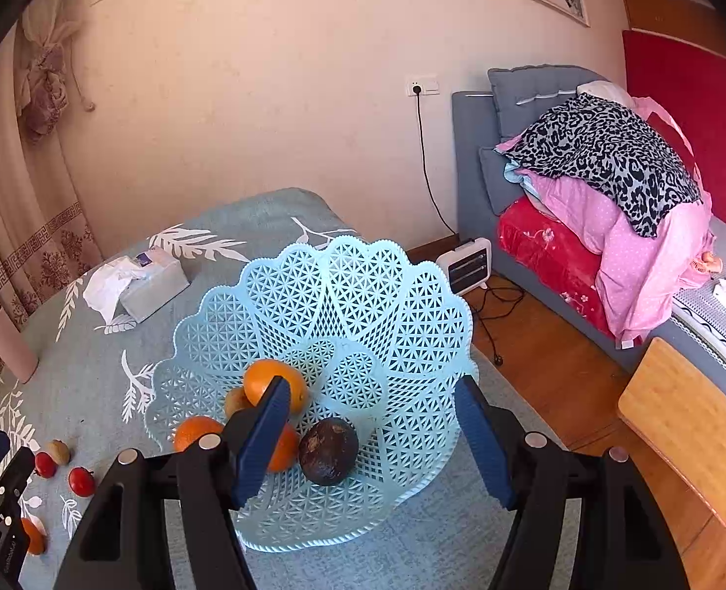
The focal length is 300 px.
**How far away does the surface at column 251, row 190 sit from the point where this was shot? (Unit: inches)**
Maybe 44.0 inches.

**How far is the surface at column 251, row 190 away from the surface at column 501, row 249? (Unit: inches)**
About 45.4 inches, straight-line.

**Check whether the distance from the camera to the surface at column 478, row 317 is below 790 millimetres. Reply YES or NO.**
NO

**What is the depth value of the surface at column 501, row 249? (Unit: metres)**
Roughly 1.349 metres.

